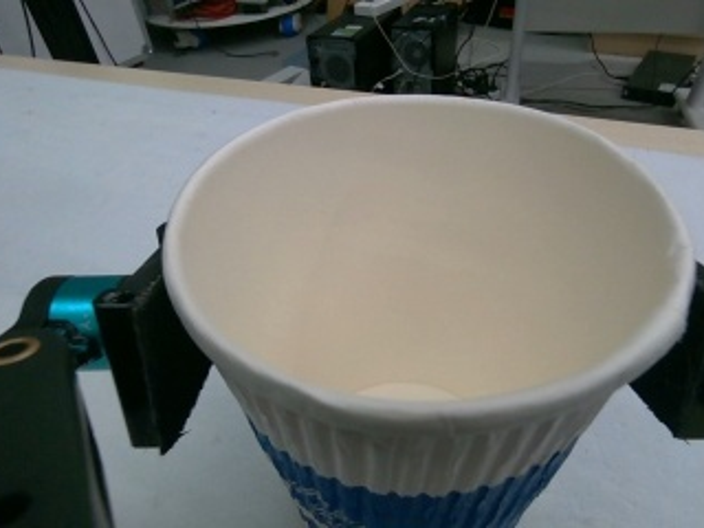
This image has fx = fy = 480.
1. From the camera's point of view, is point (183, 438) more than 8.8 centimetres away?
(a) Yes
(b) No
(a) Yes
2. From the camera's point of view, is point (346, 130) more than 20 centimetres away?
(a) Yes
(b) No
(b) No
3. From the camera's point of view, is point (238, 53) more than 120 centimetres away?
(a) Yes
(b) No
(a) Yes
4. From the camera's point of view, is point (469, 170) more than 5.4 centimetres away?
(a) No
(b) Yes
(b) Yes
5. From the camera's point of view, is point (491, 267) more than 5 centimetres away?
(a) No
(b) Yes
(b) Yes
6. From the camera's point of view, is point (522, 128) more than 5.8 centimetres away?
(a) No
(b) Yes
(b) Yes
